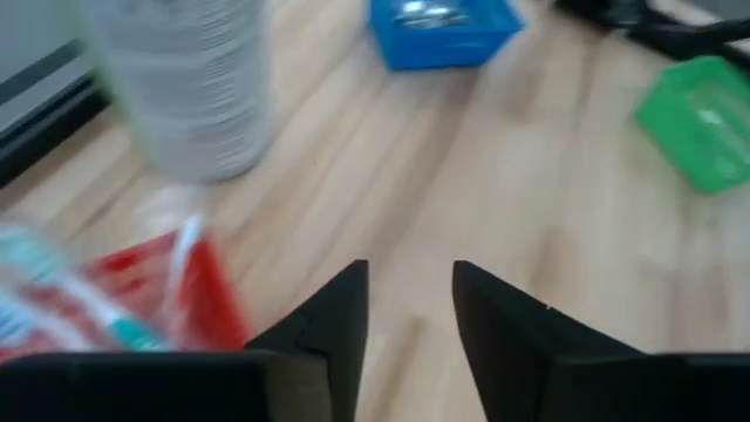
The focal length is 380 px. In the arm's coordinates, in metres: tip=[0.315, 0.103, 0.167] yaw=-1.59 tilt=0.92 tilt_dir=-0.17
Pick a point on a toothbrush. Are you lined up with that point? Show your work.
Toothbrush: at (29, 256)
Going straight down, the gripper lands at: (344, 377)
Offset right in the image ≈ -0.161 m
Offset up in the image ≈ 0.036 m
Image right, in the arm's axes = (cos(yaw), sin(yaw)) = (cos(-1.59), sin(-1.59)) = (-0.019, -1.000)
Image up, in the arm's axes = (-sin(yaw), cos(yaw)) = (1.000, -0.019)
Move = offset right * image right + offset up * image up = -0.161 * (-0.019, -1.000) + 0.036 * (1.000, -0.019) = (0.039, 0.160) m
Goal = tip + move = (0.315, 0.103) + (0.039, 0.160) = (0.354, 0.263) m
Distance to move = sqrt(0.039^2 + 0.160^2) = 0.165 m
Lined up (within 0.02 m)? 0.165 >= 0.02, so no
